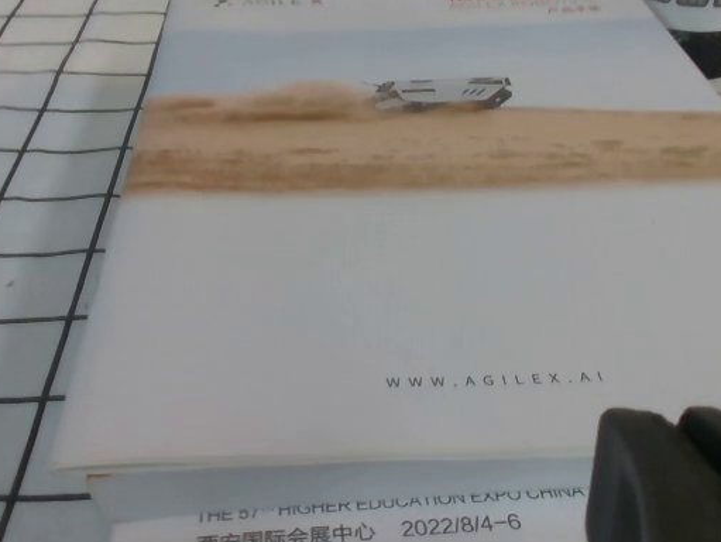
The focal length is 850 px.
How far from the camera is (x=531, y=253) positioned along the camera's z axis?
0.253 meters

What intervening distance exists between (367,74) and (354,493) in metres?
0.190

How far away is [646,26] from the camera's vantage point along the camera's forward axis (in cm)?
37.5

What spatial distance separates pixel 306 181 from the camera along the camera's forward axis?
11.10 inches

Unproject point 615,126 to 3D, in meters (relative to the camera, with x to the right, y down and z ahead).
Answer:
(0.091, -0.051, 0.310)

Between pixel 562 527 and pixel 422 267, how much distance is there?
8.1 cm

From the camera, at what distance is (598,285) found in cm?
24.2

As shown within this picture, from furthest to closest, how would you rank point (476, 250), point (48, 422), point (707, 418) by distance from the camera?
point (48, 422) > point (476, 250) > point (707, 418)

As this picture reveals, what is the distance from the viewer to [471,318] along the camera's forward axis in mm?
231

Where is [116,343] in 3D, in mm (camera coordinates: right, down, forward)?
(-64, 19, 223)

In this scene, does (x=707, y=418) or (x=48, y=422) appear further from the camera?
(x=48, y=422)

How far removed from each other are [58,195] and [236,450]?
0.767 feet

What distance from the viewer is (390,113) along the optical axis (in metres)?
0.317

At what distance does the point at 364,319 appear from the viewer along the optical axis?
23.1 centimetres

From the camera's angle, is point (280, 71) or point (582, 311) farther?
point (280, 71)

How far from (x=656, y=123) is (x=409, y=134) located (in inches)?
3.47

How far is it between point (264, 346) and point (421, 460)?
0.053 meters

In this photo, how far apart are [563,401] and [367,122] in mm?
142

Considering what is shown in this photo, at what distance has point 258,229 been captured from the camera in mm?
261

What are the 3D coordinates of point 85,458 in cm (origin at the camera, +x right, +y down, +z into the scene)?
(-6.3, 4.3, 19.4)

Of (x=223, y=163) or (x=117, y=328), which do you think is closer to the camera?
(x=117, y=328)

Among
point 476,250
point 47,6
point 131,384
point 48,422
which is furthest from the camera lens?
point 47,6

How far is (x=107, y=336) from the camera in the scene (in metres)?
0.225
